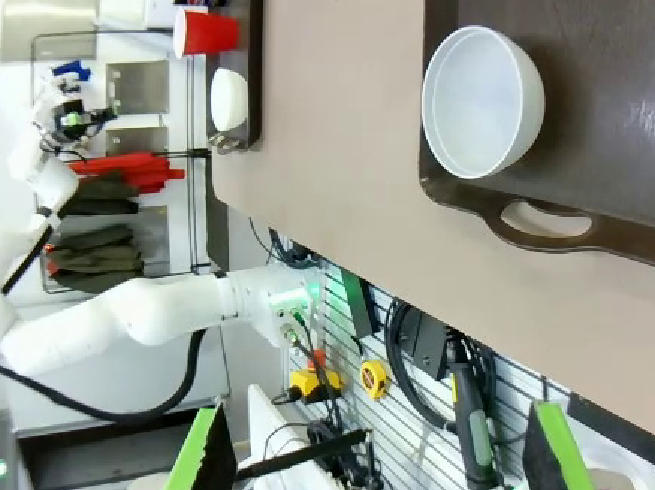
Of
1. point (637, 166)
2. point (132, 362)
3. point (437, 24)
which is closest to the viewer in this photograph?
point (637, 166)

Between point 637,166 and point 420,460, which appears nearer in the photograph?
point 637,166

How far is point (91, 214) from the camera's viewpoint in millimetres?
3564

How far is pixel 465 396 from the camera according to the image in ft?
2.190

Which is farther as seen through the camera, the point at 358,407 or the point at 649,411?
the point at 358,407

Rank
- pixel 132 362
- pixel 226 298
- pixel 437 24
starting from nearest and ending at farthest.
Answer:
pixel 437 24 < pixel 226 298 < pixel 132 362

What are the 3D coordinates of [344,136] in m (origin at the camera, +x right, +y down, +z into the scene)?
(0.020, -0.135, 0.669)

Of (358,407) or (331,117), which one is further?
(358,407)

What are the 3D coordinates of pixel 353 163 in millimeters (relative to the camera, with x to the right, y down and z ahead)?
(31, -99, 656)

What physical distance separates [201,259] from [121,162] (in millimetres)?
957

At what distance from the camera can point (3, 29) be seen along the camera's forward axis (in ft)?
10.250

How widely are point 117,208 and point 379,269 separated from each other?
3.371 metres

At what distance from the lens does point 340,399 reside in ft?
3.566

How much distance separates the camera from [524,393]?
626 millimetres

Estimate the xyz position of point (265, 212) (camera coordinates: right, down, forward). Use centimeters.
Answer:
(-11.0, -5.7, 95.9)

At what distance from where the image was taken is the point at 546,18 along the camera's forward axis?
0.367 meters

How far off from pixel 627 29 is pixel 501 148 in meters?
0.139

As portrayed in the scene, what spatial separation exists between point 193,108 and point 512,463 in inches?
143.05

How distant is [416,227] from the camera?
1.824ft

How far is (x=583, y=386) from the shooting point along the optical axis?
37.7 cm

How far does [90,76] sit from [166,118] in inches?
25.62

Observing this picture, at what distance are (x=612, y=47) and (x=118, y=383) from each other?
4503mm

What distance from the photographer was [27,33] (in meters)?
3.203
